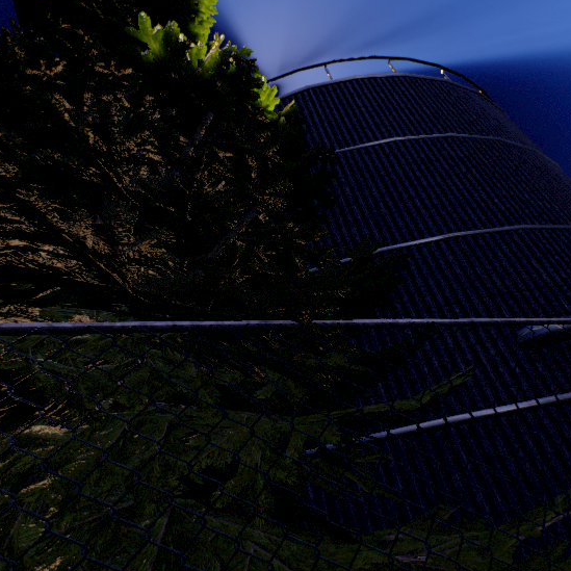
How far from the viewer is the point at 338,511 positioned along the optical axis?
4850mm

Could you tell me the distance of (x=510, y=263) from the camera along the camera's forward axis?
6325 millimetres

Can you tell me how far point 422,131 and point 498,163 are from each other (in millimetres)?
1924

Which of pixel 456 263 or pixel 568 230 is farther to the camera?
pixel 568 230

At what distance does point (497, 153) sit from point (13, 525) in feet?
34.7

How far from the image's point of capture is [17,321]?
5.85 feet

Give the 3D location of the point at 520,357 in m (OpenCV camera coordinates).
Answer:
(3.59, 1.09, 5.36)

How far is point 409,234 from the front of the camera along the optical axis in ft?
22.0

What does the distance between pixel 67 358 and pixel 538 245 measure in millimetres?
7797

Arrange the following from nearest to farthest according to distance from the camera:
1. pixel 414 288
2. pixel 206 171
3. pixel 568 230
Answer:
pixel 206 171, pixel 414 288, pixel 568 230

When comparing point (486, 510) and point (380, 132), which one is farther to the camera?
point (380, 132)

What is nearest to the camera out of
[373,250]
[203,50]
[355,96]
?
[373,250]

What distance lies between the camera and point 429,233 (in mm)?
6677

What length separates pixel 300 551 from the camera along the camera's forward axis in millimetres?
2070

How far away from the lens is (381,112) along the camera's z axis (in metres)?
8.79

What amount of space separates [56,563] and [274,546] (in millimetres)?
1219

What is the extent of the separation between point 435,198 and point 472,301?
2456 mm

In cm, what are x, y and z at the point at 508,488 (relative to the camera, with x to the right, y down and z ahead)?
(285, 260, 455)

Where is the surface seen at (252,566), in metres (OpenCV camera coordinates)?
(-0.19, 1.58, 1.93)

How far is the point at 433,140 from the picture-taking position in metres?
8.26

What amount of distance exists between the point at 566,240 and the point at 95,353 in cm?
844

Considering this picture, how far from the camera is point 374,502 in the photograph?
15.6 feet

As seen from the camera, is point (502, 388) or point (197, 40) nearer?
point (197, 40)
